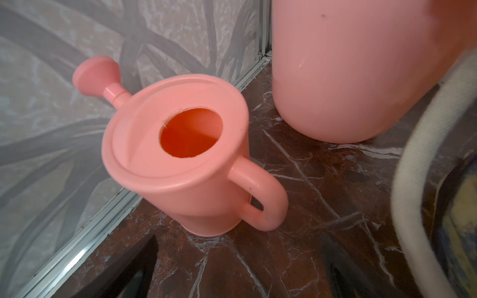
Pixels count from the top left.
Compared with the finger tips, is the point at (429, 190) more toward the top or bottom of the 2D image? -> top
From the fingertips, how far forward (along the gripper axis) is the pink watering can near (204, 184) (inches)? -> 0.4 inches
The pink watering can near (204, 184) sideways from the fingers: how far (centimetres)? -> 1.8 centimetres to the left
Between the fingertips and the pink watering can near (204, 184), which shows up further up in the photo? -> the pink watering can near (204, 184)
